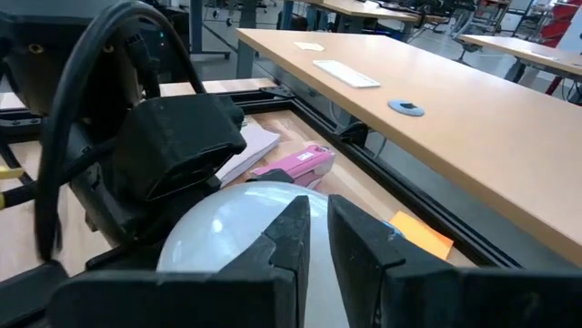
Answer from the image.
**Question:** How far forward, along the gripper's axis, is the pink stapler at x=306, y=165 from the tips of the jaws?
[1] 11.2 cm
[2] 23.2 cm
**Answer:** [2] 23.2 cm

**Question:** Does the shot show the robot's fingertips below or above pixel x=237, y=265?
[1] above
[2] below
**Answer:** [1] above

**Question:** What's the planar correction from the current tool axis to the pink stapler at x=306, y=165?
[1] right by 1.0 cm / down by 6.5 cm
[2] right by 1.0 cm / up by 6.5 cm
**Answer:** [1] right by 1.0 cm / down by 6.5 cm

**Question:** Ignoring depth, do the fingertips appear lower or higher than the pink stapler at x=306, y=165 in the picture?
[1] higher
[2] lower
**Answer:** [2] lower

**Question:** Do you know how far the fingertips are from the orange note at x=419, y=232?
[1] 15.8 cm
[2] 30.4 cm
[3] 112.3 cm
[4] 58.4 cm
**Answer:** [2] 30.4 cm

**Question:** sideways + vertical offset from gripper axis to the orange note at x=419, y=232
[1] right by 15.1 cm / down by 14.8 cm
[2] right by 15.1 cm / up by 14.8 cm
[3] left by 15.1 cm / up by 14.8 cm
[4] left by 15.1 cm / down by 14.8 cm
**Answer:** [1] right by 15.1 cm / down by 14.8 cm

